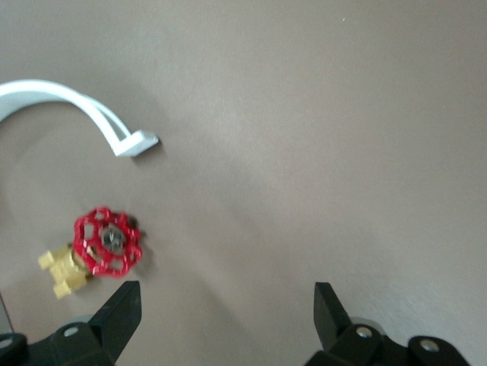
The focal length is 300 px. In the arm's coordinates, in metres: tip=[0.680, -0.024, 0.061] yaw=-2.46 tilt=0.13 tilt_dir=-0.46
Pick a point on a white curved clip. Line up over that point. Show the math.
White curved clip: pixel (19, 94)
Going straight down, the gripper lands at: (237, 269)
Offset right in the picture ≈ -0.163 m
Offset up in the picture ≈ 0.137 m
Picture right, in the arm's axes = (cos(yaw), sin(yaw)) = (cos(-2.46), sin(-2.46)) = (-0.777, -0.630)
Picture up, in the arm's axes = (-sin(yaw), cos(yaw)) = (0.630, -0.777)
Move = offset right × picture right + offset up × picture up = -0.163 × (-0.777, -0.630) + 0.137 × (0.630, -0.777) = (0.213, -0.004) m
Goal = tip + move = (0.680, -0.024) + (0.213, -0.004) = (0.893, -0.028) m
Distance to move = √(0.213² + (-0.004)²) = 0.213 m
Lined up before moving (within 0.02 m)? 0.213 ≥ 0.02, so no
